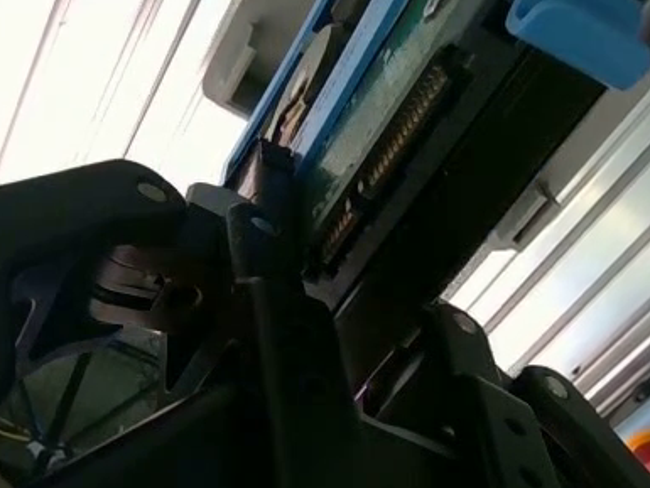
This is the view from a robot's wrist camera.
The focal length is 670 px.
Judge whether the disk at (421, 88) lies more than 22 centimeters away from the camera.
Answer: No
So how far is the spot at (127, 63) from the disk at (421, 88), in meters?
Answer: The distance is about 0.282 meters.
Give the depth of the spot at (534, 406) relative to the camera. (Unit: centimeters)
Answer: About 11.7 centimeters.
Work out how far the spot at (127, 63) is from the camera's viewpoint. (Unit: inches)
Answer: 14.0 inches.
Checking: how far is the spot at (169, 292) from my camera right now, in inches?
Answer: 4.3 inches, roughly.
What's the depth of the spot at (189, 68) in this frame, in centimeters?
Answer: 35.8 centimeters from the camera.
